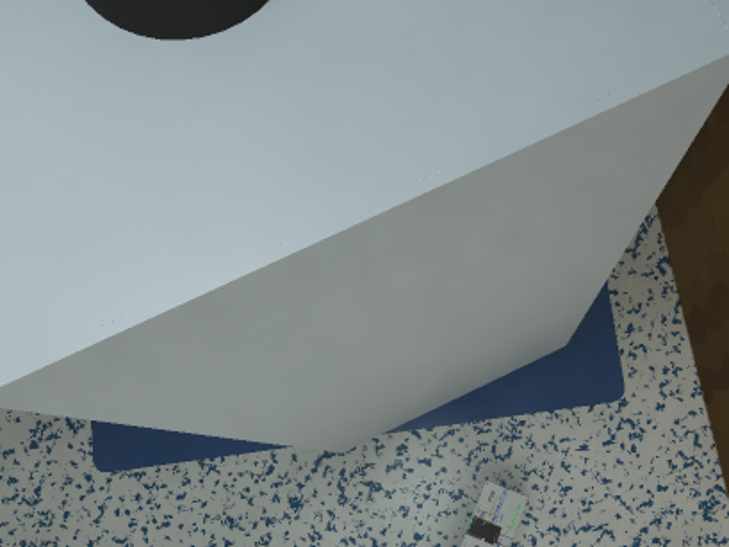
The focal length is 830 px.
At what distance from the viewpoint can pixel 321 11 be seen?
269mm

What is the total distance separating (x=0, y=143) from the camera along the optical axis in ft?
0.898

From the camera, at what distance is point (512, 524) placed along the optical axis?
0.783m

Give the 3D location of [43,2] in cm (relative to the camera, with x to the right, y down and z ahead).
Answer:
(-9.9, -8.5, 28.3)

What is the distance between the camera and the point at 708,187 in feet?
3.752

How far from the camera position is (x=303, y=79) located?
10.43 inches

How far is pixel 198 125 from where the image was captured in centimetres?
26.6

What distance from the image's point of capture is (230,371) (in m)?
0.351

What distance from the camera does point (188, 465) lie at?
2.893 ft

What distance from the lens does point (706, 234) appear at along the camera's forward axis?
118.7 cm
